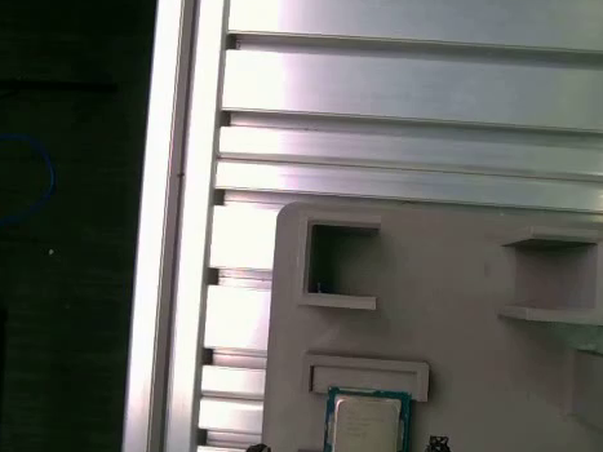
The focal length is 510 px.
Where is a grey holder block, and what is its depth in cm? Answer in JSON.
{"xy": [561, 264], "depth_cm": 23.5}
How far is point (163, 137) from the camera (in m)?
0.257
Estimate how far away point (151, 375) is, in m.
0.255
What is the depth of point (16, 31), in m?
1.155
